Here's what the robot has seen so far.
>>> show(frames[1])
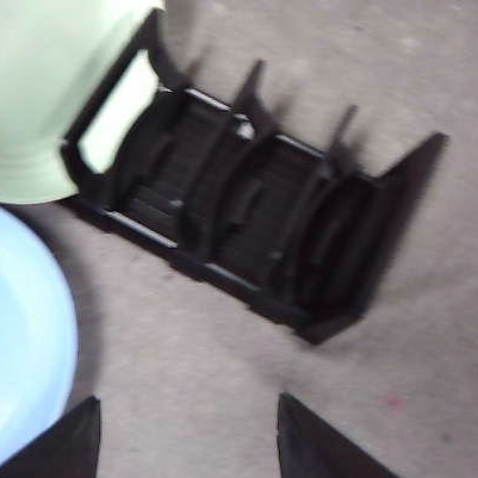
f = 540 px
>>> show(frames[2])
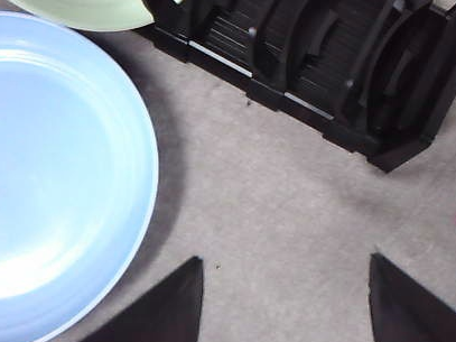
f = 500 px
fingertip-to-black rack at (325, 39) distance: 24.4 centimeters
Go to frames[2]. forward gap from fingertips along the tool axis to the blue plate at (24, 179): 17.6 centimeters
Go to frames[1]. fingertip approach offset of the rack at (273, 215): 24.2 centimeters
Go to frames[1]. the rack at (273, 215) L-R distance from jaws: Right 5.6 centimeters
